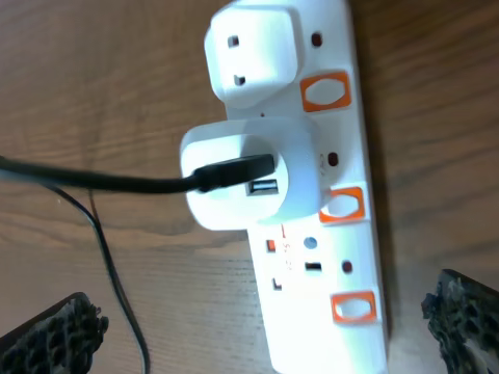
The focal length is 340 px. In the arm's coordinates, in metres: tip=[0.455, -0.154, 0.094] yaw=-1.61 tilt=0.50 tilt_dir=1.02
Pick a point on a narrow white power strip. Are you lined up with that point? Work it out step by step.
Narrow white power strip: pixel (314, 252)
Going straight down, the gripper lands at: (323, 228)
Gap right in the picture ≈ -0.004 m
Gap up in the picture ≈ -0.013 m
Picture right, in the arm's axes = (cos(yaw), sin(yaw)) = (cos(-1.61), sin(-1.61)) = (-0.039, -0.999)
Picture up, in the arm's axes = (-sin(yaw), cos(yaw)) = (0.999, -0.039)
Move = gap right × picture right + gap up × picture up = -0.004 × (-0.039, -0.999) + (-0.013) × (0.999, -0.039) = (-0.013, 0.005) m
Target = tip + move = (0.455, -0.154) + (-0.013, 0.005) = (0.442, -0.149) m
Length of the move = √((-0.013)² + 0.005²) = 0.014 m
Lined up (within 0.02 m)? 0.014 < 0.02, so yes
